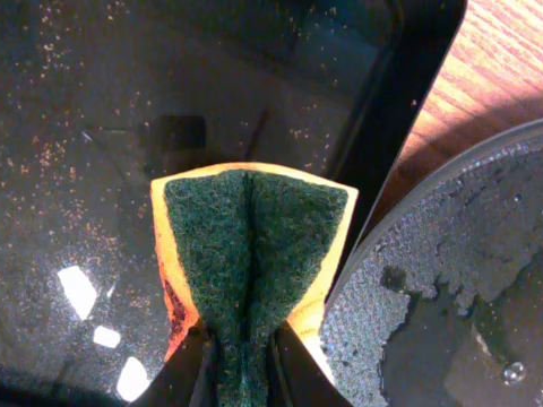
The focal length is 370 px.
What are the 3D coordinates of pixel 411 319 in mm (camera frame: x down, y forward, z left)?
(69, 224, -82)

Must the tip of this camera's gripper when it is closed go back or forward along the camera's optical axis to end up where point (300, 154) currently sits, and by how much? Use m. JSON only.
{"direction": "forward", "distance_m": 0.091}

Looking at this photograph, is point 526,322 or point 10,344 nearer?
point 10,344

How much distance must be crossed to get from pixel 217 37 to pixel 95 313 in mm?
143

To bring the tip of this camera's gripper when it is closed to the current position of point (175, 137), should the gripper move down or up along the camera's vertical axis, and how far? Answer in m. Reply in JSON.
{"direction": "up", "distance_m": 0.065}

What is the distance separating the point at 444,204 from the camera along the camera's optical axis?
0.214m

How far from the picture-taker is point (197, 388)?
0.206 feet

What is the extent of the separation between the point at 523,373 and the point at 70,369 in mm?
280

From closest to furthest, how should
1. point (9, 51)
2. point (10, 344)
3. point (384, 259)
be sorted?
point (9, 51)
point (10, 344)
point (384, 259)

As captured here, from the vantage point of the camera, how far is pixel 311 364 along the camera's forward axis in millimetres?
68

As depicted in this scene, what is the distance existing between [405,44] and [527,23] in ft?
0.272

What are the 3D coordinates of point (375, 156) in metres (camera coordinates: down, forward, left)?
(-0.022, 0.173, -0.047)

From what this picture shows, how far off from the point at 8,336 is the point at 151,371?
7.0 centimetres

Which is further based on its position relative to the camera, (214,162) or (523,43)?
(523,43)

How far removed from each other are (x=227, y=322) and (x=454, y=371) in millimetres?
219

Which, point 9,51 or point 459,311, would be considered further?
point 459,311

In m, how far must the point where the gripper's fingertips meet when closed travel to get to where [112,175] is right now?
0.104

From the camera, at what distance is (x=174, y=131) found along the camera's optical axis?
6.58 inches

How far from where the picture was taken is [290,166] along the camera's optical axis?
7.30 inches

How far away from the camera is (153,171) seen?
167mm

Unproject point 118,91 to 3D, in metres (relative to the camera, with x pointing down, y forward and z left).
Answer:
(-0.050, 0.157, 0.068)

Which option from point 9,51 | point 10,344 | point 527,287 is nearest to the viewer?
point 9,51

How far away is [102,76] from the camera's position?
6.07 inches

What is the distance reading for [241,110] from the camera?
17.4 centimetres

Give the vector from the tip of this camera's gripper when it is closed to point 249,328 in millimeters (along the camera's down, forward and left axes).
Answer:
(-7, -15, -4)

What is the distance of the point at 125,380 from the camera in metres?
0.183
